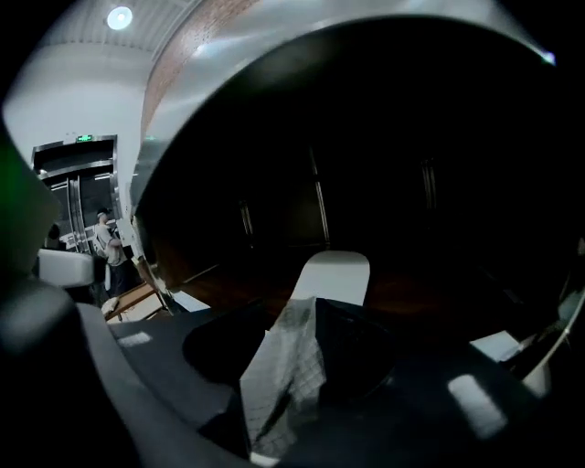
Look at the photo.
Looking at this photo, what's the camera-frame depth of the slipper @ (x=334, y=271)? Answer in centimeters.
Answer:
22.4 cm
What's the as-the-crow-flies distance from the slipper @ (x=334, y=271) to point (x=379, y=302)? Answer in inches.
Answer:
3.4 in
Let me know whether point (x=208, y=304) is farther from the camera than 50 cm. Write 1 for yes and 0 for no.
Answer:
0
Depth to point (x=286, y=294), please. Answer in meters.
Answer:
0.248 m
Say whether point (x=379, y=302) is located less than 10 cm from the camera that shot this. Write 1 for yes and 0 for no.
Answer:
0
